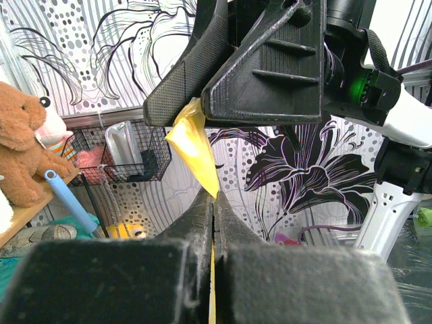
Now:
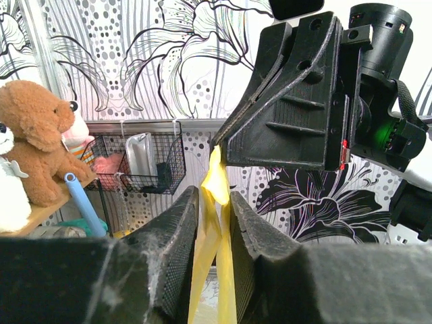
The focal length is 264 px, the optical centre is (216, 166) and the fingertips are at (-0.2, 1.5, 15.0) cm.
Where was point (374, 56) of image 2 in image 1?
[340, 4]
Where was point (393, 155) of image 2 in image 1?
[369, 108]
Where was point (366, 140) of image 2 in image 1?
[341, 95]
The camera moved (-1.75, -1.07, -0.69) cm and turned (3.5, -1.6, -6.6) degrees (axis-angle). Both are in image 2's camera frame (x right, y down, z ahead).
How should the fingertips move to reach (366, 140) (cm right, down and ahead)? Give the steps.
Same point in image 1: (341, 95)
Lens distortion: small, but the shift is too small to rely on once the turn is undone
Depth ~ 22.4 cm
Right of the camera ~ 12.9 cm
Down from the camera ~ -2.2 cm
Offset = (right, down, depth) - fingertips = (12.9, -2.2, 22.4) - (-0.2, 1.5, 15.0) = (13.1, -3.7, 7.4) cm
Between the fingers? no
